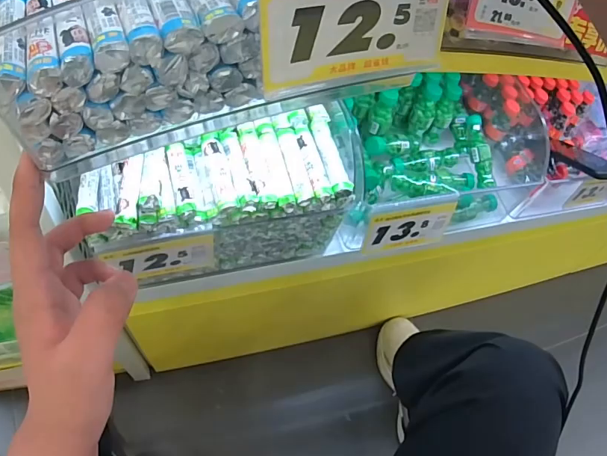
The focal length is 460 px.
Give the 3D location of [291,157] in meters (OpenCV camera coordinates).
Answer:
(-0.010, -0.064, 0.409)

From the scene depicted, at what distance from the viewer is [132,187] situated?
0.350 metres

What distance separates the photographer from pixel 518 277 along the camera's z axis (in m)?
0.960

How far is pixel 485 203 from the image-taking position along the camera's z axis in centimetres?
55.1

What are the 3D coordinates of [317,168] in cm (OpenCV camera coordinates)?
(1.3, -5.2, 40.6)

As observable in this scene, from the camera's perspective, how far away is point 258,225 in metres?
0.407

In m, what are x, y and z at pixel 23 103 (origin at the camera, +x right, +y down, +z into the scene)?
(-0.119, -0.058, 0.168)

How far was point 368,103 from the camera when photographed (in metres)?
0.547

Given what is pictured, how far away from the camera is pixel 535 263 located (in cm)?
95.8

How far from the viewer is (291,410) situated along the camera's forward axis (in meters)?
0.786

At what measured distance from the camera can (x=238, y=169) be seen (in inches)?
15.35

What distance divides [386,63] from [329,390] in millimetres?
714

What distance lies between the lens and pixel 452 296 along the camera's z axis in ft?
2.931
